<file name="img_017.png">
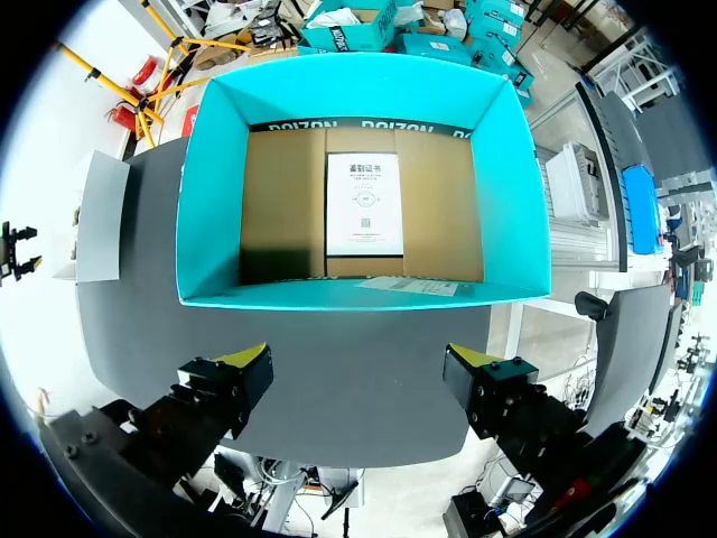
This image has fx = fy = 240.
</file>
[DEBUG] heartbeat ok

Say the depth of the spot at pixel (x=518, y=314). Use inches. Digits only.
31.1
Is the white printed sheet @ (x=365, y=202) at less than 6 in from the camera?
No
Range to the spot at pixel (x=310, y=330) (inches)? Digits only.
13.7
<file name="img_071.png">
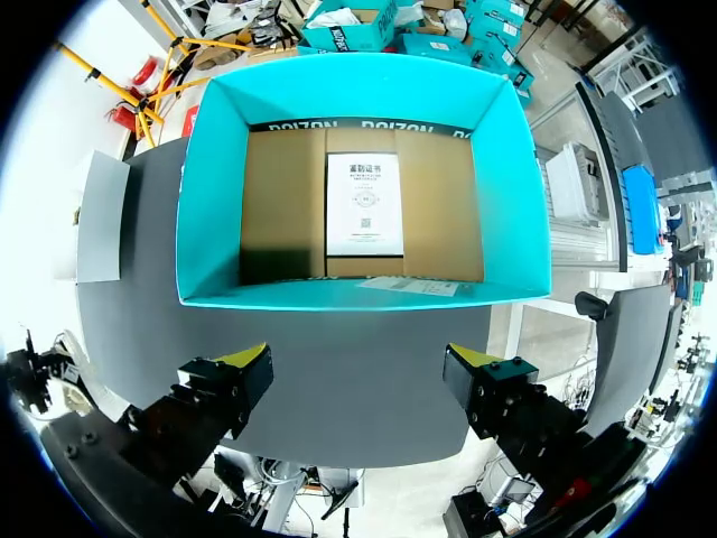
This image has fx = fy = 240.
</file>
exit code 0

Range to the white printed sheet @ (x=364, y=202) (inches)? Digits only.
13.7
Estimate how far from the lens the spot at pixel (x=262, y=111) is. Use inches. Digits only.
11.1
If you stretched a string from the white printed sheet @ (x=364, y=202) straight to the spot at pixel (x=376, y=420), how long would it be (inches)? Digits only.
14.6
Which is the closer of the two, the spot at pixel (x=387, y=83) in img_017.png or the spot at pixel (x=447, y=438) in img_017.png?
spot at pixel (x=387, y=83) in img_017.png
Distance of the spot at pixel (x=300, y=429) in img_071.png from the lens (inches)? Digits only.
13.8
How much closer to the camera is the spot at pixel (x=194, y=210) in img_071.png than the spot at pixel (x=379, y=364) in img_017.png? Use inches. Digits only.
5.3
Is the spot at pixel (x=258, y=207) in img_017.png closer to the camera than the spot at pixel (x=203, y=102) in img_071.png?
No
